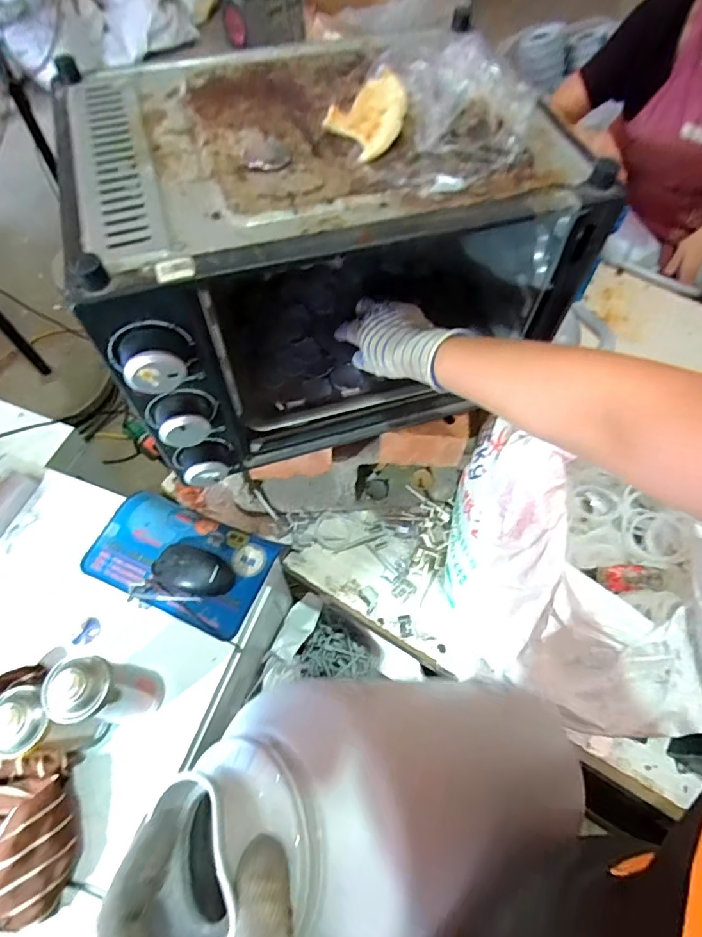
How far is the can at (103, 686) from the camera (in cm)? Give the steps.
Edge pixels: (40, 693), (165, 685)
Actual span ≈ 14.2 cm
Span in pixels = √((165 - 40)² + (693 - 685)²) = 125 px
Focal length ≈ 490 px
Distance from the camera = focal length × actual span / span in pixels = 490 × 14.2 / 125 = 55.7 cm
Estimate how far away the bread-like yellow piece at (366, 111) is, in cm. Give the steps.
Edge pixels: (332, 134), (394, 73)
Actual span ≈ 7.3 cm
Span in pixels = √((394 - 332)² + (134 - 73)²) = 87 px
Distance from the camera = focal length × actual span / span in pixels = 490 × 7.3 / 87 = 41.1 cm
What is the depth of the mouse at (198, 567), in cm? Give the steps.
Edge pixels: (151, 567), (235, 575)
Actual span ≈ 12.2 cm
Span in pixels = √((235 - 151)² + (575 - 567)²) = 84 px
Distance from the camera = focal length × actual span / span in pixels = 490 × 12.2 / 84 = 71.2 cm
